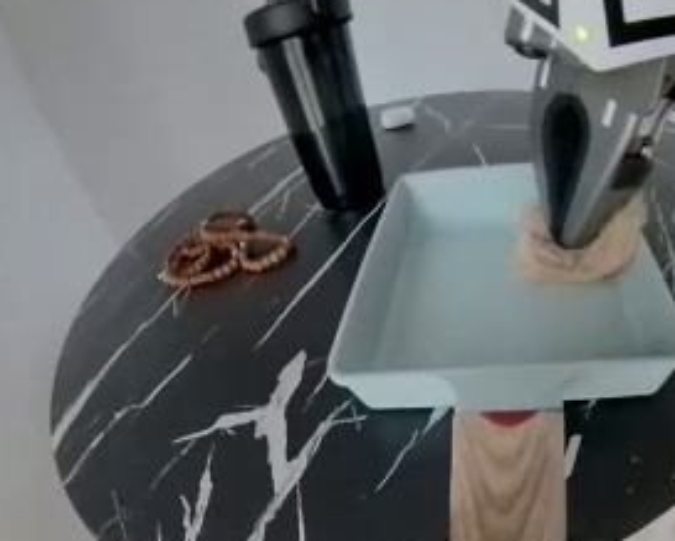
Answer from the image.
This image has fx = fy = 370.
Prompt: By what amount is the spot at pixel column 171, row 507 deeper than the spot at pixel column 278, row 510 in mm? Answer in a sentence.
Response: The camera's distance to the spot at pixel column 171, row 507 is greater than its distance to the spot at pixel column 278, row 510 by 27 millimeters.

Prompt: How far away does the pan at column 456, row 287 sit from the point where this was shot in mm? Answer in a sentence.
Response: Looking through the camera, the pan at column 456, row 287 is about 230 millimeters away.

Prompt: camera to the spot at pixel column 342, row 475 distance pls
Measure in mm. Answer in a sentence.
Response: Along the camera's viewing axis, the spot at pixel column 342, row 475 is 164 millimeters out.

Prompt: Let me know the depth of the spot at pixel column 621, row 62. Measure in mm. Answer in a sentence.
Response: From the lens, the spot at pixel column 621, row 62 is about 104 millimeters away.

